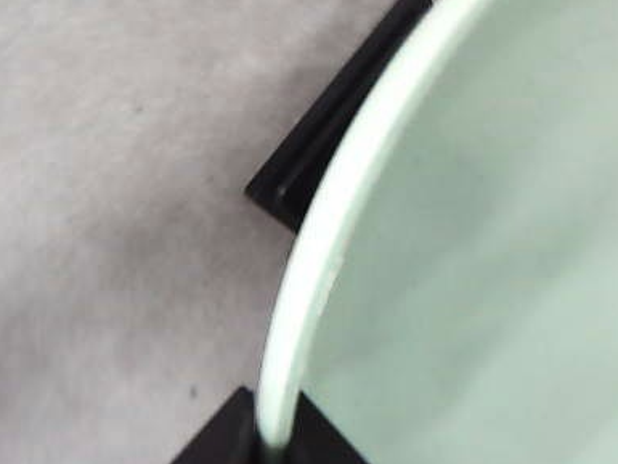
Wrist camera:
> How far does the rack at (341, 113) lie from the point of view of this shot? (Unit: cm) Digits only.
31.3
> I want to know how far the surface at (427, 371) is from the camera. (Unit: cm) Digits only.
16.3
> How long would a straight line from the surface at (583, 305) to the rack at (341, 113) be? (Unit: cm) Digits only.
15.2
> Pick the nearer of the surface at (34, 309) and the surface at (538, 217).
surface at (538, 217)
> Roughly how much farther back than the surface at (562, 53) is the surface at (127, 193)? (Unit: cm) Digits only.
29.0
